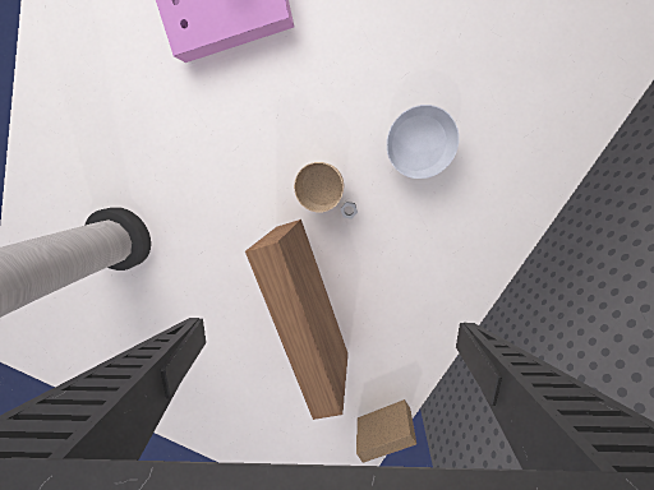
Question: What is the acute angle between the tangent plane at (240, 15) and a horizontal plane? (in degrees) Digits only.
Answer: 0

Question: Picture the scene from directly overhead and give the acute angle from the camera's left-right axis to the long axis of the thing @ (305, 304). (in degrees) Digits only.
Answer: 72

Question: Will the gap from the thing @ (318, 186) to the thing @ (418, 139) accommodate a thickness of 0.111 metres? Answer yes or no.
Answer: No.

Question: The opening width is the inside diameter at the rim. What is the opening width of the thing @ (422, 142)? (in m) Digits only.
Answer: 0.075

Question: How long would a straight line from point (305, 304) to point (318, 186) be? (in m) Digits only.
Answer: 0.149

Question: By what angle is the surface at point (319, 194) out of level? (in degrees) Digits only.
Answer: 0

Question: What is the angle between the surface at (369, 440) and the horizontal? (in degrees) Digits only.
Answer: 89

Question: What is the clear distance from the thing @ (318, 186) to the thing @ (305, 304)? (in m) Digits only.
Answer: 0.026

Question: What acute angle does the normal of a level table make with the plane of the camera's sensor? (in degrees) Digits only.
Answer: 72

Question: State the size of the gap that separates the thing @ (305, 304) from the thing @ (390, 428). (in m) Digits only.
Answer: 0.108

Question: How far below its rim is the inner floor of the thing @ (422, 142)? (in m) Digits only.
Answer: 0.022

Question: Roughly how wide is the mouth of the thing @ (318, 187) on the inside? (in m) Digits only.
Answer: 0.055

